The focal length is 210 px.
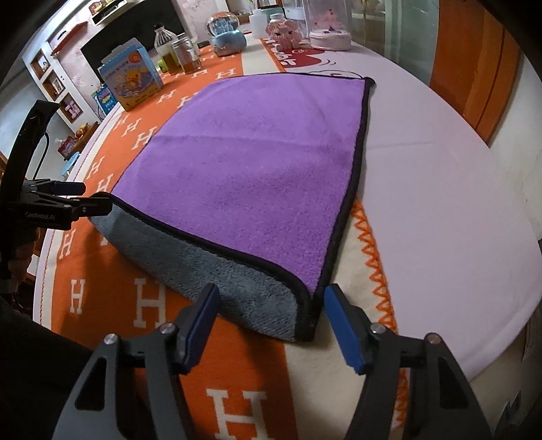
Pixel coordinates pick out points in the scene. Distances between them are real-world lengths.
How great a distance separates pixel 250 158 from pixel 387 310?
6.72 inches

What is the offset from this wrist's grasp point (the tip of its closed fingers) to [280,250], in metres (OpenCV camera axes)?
(0.005, -0.024, 0.011)

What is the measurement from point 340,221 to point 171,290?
0.461 feet

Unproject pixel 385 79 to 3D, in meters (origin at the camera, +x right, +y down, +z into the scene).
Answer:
(0.196, -0.265, 0.242)

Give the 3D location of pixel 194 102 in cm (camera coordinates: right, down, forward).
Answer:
(-12.8, -21.7, 27.8)

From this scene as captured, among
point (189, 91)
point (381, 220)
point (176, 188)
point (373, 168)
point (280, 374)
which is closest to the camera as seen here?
point (280, 374)

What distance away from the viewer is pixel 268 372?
11.1 cm

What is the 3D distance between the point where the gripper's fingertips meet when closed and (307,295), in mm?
25

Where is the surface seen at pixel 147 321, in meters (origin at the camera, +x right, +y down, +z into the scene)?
(-0.104, 0.075, 0.140)

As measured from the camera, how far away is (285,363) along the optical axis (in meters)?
0.11

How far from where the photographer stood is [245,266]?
5.25 inches

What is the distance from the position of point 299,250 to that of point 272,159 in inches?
3.58

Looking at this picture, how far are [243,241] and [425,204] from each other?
0.15 m

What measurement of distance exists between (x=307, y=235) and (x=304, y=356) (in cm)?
8.1

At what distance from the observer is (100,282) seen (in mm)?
168

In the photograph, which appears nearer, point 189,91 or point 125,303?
point 125,303

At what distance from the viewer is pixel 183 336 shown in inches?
2.75

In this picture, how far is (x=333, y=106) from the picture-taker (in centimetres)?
20.6

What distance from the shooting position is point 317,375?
105mm

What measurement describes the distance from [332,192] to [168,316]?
6.38 inches

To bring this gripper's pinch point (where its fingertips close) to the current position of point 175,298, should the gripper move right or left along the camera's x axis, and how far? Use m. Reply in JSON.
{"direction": "left", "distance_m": 0.077}

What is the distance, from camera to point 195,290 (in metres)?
0.13

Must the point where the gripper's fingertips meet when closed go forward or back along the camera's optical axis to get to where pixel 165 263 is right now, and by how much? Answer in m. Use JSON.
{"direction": "forward", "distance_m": 0.019}

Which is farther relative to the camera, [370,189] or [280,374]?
[370,189]

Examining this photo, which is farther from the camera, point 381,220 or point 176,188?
point 176,188

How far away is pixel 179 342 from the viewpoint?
67 mm

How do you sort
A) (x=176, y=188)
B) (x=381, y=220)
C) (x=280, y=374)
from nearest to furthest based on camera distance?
(x=280, y=374) → (x=381, y=220) → (x=176, y=188)
